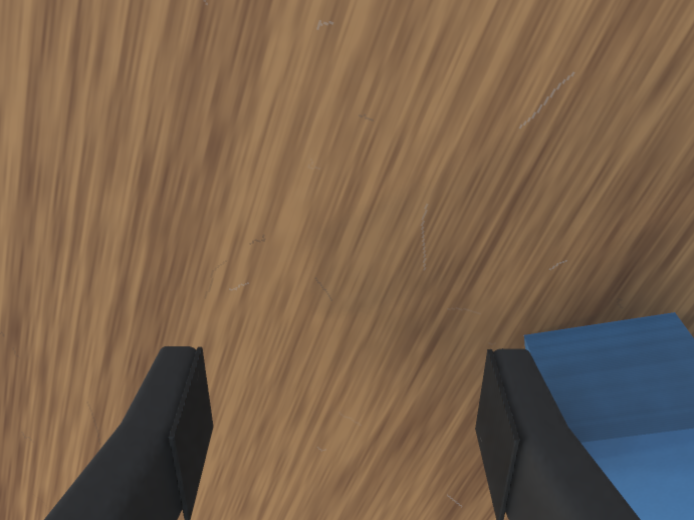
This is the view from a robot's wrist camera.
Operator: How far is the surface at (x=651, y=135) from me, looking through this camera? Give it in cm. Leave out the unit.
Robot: 13.6
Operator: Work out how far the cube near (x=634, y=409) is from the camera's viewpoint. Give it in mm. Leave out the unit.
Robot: 136
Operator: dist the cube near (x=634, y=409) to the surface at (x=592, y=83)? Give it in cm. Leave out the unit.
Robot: 6.9
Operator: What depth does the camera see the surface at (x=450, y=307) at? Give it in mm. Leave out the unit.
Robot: 160
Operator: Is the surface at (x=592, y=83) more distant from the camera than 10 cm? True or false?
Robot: true
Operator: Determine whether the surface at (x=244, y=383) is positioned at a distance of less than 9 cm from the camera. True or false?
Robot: false
